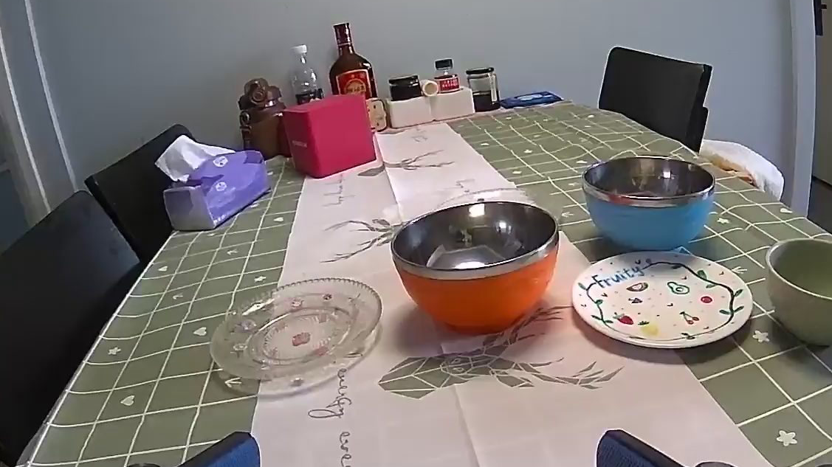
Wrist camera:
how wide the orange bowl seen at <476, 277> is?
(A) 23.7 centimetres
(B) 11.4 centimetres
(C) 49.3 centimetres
B

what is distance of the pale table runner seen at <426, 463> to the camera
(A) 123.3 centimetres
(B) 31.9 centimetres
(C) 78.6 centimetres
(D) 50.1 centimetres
B

